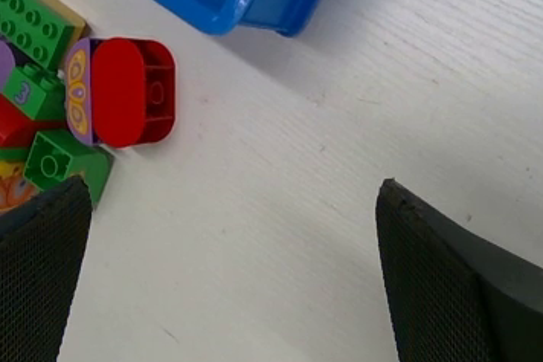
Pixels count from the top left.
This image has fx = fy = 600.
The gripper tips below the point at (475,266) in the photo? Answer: no
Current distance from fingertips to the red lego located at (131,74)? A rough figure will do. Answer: 20 cm
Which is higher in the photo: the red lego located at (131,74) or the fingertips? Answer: the red lego located at (131,74)
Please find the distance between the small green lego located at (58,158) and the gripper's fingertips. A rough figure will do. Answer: 24 cm
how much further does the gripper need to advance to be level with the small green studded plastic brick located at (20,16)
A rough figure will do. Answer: 21 cm
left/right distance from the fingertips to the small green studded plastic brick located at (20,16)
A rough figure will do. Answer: left: 14 cm
